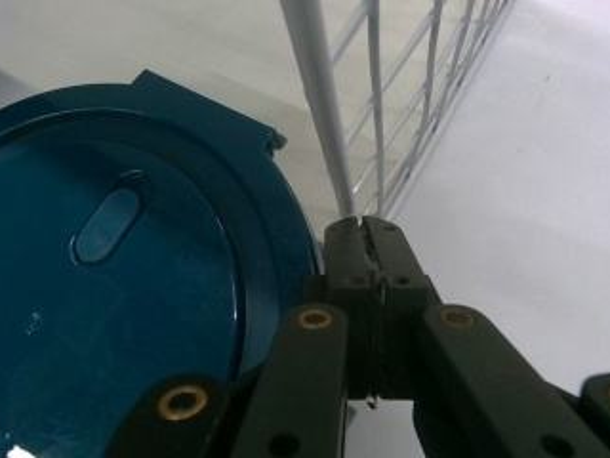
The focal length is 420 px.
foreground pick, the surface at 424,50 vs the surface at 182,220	The surface at 182,220
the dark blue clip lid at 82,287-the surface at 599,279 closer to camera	The dark blue clip lid at 82,287
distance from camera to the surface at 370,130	171 mm
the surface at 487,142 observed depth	176 mm
